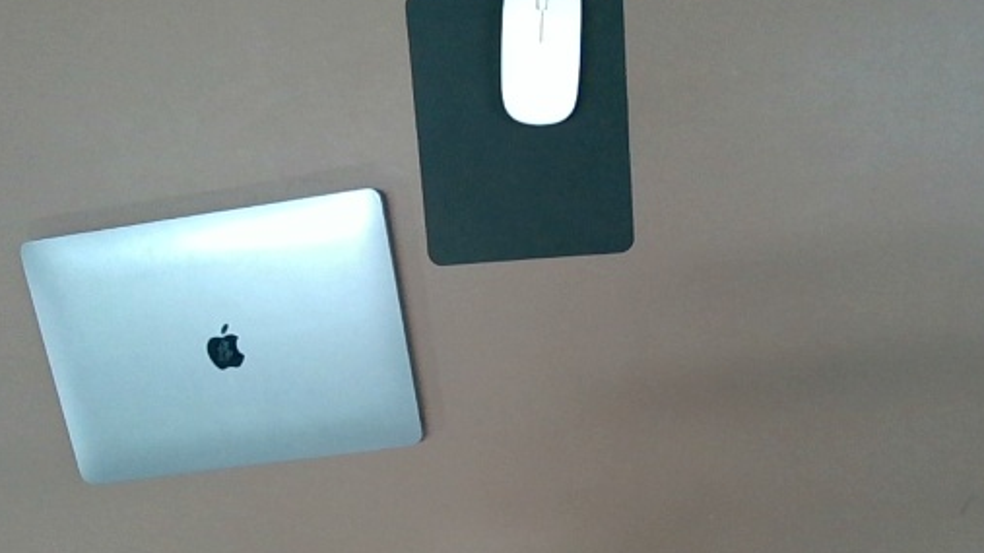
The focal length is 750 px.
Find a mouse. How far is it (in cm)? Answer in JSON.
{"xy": [540, 18], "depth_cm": 54.6}
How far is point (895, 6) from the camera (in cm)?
55.8
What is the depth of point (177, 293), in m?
0.616
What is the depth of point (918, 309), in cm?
60.2
